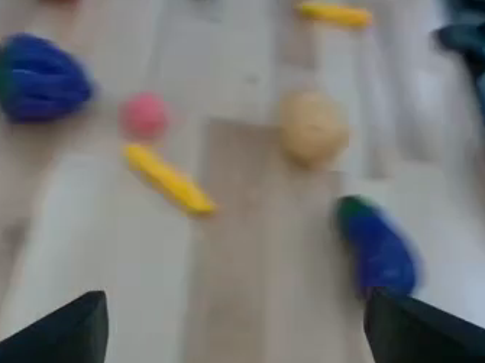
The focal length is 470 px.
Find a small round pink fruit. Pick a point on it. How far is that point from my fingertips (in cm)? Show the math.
Where the fingertips would meet: at (235, 309), depth ≈ 11.0 cm
Small round pink fruit: at (144, 113), depth ≈ 29.3 cm
Forward = object depth − fingertip depth = 29.3 − 11.0 = 18.3 cm
Right of the fingertips ≈ -4.0 cm
Down from the fingertips ≈ -9.0 cm
Distance = √(forward² + right² + down²) = √(18.3² + (-4.0)² + (-9.0)²) = 20.8 cm
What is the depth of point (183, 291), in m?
0.255
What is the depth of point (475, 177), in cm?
35.6
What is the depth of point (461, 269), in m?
0.306
